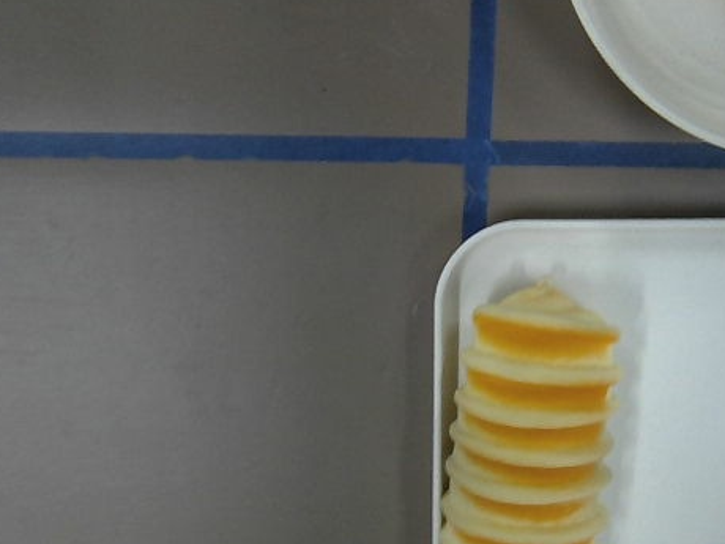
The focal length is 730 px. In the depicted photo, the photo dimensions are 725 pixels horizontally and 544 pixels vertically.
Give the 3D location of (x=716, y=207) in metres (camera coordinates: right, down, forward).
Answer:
(0.145, -0.027, 0.289)

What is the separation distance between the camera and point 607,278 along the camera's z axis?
0.972ft

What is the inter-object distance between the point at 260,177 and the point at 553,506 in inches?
6.90

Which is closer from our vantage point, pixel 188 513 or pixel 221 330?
pixel 221 330

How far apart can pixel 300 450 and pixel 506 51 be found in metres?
0.189

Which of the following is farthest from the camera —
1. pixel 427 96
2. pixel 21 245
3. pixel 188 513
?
pixel 188 513

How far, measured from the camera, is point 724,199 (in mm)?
288

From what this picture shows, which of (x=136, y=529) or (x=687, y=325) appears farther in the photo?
(x=136, y=529)

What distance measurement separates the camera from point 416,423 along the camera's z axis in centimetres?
31.8

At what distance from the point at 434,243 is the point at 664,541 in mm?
176

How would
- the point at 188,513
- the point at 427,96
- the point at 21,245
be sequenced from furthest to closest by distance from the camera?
the point at 188,513
the point at 21,245
the point at 427,96

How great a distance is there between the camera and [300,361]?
31.5 centimetres

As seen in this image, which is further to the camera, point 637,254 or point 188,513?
point 188,513

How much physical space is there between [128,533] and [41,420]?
6.5cm

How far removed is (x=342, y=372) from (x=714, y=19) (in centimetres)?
20.4

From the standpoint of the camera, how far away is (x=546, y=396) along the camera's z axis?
0.267 metres

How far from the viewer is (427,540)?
33.1 centimetres

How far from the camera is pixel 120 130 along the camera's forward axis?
29.7 centimetres

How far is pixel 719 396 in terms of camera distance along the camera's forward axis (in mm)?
305

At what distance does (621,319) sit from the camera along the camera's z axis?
0.300 meters

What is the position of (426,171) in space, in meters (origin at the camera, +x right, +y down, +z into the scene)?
(0.026, -0.041, 0.293)

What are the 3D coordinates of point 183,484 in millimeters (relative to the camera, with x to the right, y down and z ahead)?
(-80, 95, 331)

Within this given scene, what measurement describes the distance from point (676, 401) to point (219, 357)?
19.9 centimetres
